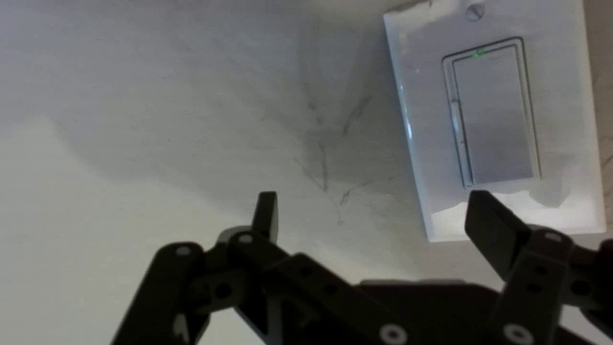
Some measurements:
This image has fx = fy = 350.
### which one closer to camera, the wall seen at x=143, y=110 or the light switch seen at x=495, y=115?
Closer: the light switch

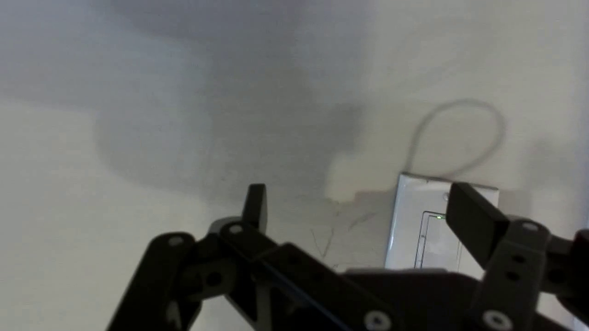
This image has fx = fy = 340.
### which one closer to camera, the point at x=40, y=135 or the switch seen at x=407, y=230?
Closer: the switch seen at x=407, y=230

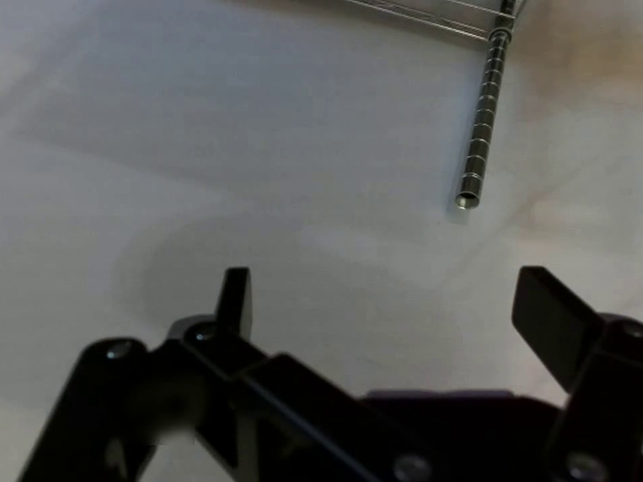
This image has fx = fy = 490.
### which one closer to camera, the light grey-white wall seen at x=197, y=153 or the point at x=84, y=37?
Closer: the light grey-white wall seen at x=197, y=153

